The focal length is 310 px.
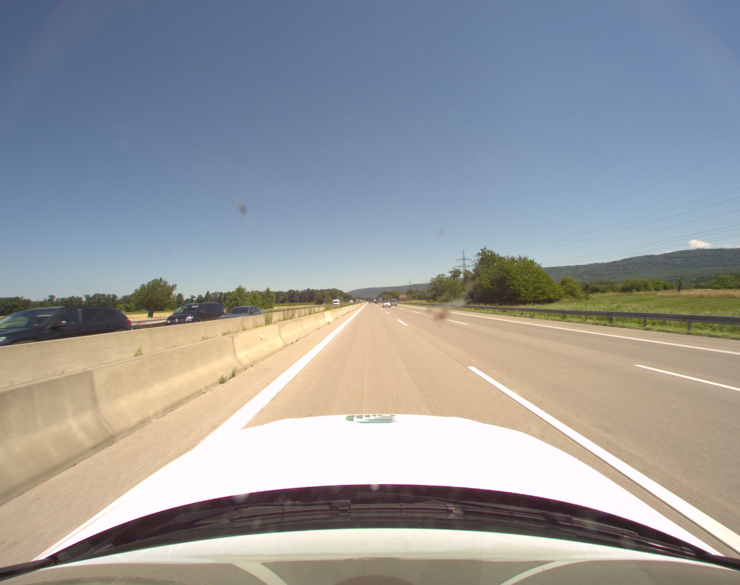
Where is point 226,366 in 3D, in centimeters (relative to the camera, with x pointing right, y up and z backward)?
(-294, -150, -619)

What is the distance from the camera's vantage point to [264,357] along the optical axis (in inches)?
323

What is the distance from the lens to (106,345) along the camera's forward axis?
6.07 meters

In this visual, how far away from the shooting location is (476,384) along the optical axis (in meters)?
5.45

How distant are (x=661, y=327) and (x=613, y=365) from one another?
35.2 feet

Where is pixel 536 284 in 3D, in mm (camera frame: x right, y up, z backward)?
(28794, 1279, -53343)

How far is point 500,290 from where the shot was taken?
177 feet

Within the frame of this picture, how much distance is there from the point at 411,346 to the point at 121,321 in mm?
9564

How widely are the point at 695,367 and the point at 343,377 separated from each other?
735 centimetres

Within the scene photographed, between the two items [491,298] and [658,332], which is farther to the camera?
[491,298]

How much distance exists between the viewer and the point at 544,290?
179ft

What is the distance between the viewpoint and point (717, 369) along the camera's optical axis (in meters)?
6.34

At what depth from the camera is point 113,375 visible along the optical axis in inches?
145

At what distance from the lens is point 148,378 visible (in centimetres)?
420

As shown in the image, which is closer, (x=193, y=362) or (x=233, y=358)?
(x=193, y=362)

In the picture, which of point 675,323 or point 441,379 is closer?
point 441,379

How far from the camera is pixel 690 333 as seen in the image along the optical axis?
12.4 meters

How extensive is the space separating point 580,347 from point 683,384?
4.17m

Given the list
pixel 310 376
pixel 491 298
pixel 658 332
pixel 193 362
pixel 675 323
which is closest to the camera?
pixel 193 362

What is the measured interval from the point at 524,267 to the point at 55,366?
192ft

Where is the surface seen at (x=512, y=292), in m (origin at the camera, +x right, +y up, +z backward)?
(24.35, 0.03, -52.70)

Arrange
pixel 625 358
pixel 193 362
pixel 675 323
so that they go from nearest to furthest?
pixel 193 362, pixel 625 358, pixel 675 323

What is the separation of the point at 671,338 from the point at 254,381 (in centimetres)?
1396
